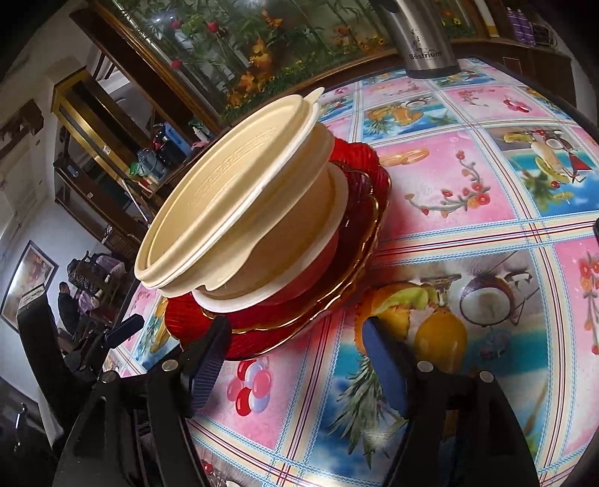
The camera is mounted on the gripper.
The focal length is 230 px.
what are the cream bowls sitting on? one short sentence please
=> the cream bowls are stacked on top of the red plates.
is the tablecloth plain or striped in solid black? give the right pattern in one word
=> fruit
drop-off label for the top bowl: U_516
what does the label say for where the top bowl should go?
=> it says U_516
Estimate the camera's range to the white bowl at [322, 240]. In millimetres, please. Roughly is fine.
=> Roughly 106 mm.
Is the large red ribbed plate at [179, 326] further back in the scene than the smaller red gold-rimmed plate at [359, 240]? Return a boolean.
=> True
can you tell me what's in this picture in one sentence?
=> a gripper is reaching toward a stack of dishes on a table with a colorful patterned cloth, with a metal flask and a room full of stuff in the background.
